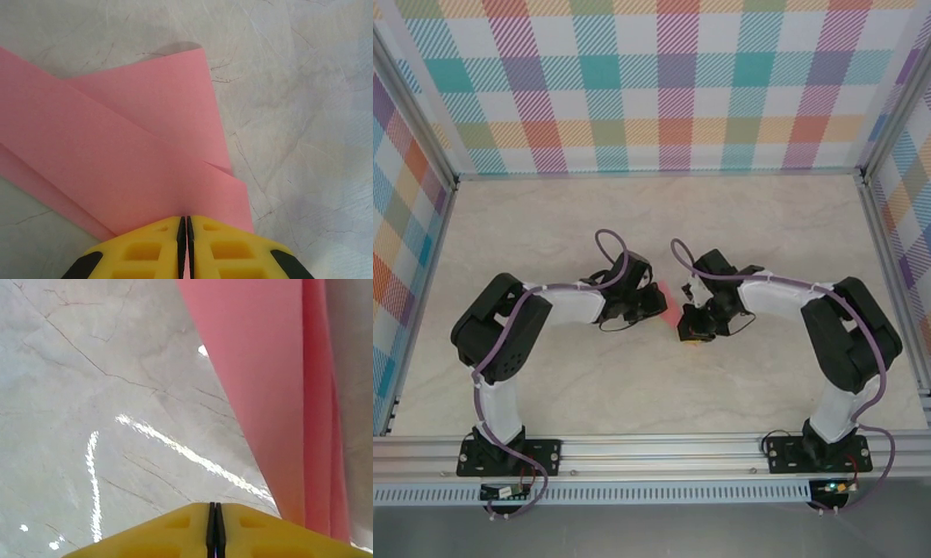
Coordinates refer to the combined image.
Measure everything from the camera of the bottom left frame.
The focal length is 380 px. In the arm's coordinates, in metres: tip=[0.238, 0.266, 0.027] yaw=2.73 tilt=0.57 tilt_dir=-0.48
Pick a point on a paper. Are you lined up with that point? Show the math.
Paper: at (243, 290)
Going straight down, the gripper lands at: (249, 480)
Error right in the picture ≈ -0.003 m
Error up in the picture ≈ 0.052 m
Picture right, in the arm's axes = (cos(yaw), sin(yaw)) = (cos(2.73), sin(2.73)) = (-0.916, 0.400)
Picture up, in the arm's axes = (-sin(yaw), cos(yaw)) = (-0.400, -0.916)
Move = error right * picture right + error up * picture up = -0.003 * (-0.916, 0.400) + 0.052 * (-0.400, -0.916) = (-0.018, -0.049) m
Goal = tip + move = (0.238, 0.266) + (-0.018, -0.049) = (0.220, 0.217) m
Length of the move = sqrt((-0.018)^2 + (-0.049)^2) = 0.052 m
Lined up (within 0.02 m)? 0.052 >= 0.02, so no
